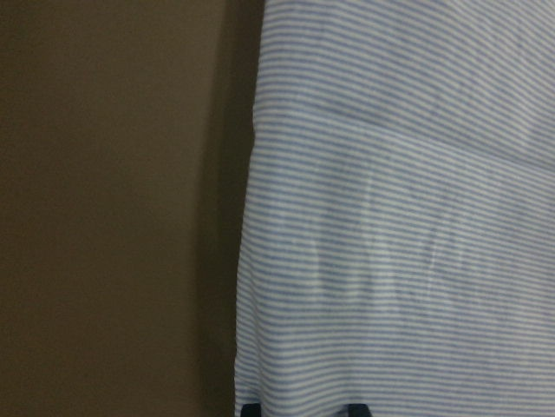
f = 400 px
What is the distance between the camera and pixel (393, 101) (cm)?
15.0 centimeters
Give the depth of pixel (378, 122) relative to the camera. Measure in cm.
15.0 centimeters
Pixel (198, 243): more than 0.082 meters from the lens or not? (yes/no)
yes
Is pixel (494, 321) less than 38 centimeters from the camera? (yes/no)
yes
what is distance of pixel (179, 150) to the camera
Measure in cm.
13.7 centimeters
